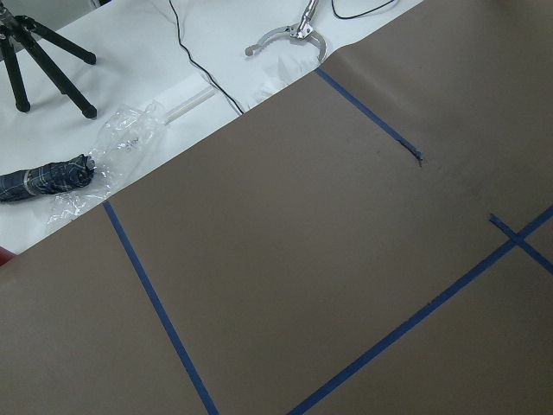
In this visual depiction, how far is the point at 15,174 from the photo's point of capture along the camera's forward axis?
75.3cm

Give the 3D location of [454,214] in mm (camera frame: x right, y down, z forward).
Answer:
(225, 6, 510)

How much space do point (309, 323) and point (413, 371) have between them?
0.402 ft

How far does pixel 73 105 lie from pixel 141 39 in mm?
232

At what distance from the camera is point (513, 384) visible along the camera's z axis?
0.410m

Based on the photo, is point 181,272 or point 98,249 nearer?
point 181,272

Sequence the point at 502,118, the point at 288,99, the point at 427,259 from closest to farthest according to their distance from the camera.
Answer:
the point at 427,259, the point at 502,118, the point at 288,99

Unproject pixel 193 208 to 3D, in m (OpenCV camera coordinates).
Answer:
(-0.120, -0.002, 0.581)

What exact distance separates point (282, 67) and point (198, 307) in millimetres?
545

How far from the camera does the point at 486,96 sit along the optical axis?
590 mm

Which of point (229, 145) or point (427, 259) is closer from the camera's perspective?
point (427, 259)

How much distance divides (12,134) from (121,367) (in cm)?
65.4

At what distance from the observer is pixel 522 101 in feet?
1.888

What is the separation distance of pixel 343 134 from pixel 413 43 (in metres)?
0.217

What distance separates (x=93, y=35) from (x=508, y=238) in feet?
3.338

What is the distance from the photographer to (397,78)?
0.636m

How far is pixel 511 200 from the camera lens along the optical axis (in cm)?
50.6

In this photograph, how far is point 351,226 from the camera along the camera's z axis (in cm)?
52.7

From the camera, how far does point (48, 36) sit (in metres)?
0.838

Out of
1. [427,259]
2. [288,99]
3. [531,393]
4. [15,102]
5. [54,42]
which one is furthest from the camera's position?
[15,102]

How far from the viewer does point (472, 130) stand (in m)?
0.567

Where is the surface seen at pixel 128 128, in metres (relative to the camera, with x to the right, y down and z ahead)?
(-0.297, -0.163, 0.803)

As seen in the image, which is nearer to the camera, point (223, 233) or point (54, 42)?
point (223, 233)
